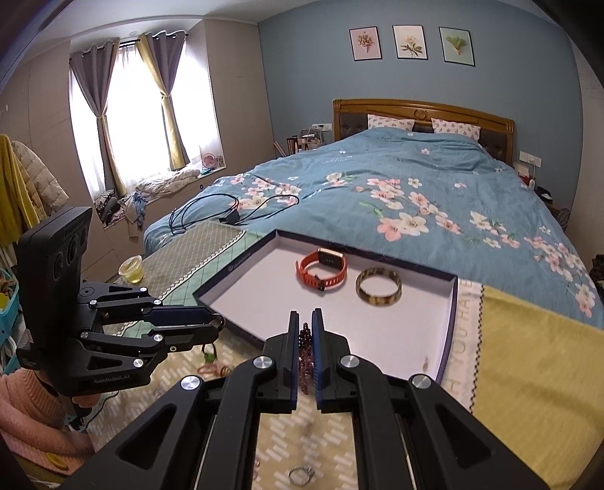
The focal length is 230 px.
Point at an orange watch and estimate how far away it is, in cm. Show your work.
Location: (328, 257)
Opposite edges: (302, 281), (344, 257)
Span in pixels = √((344 − 302)² + (281 − 257)²) = 48 px
Physical span ≈ 6.8 cm
Depth = focal length × physical span / span in pixels = 230 × 6.8 / 48 = 32.6 cm
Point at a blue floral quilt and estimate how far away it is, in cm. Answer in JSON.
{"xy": [420, 198], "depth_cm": 71.0}
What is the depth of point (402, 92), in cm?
160.6
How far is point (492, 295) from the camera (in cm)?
24.0
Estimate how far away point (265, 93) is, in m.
2.346
